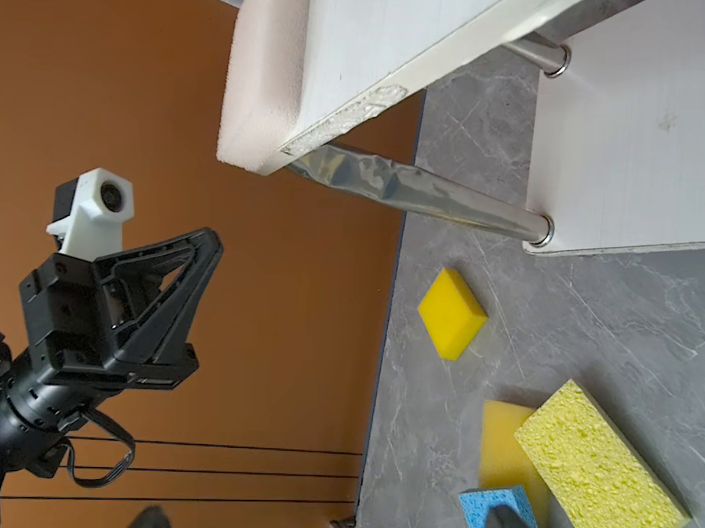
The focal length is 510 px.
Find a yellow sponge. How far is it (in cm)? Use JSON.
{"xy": [614, 499], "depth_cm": 40.2}
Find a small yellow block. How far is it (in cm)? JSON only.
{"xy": [454, 318], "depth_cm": 61.1}
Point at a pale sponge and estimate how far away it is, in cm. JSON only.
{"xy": [269, 37], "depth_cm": 28.4}
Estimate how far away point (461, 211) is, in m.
0.42
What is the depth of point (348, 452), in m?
0.83
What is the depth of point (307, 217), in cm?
79.5
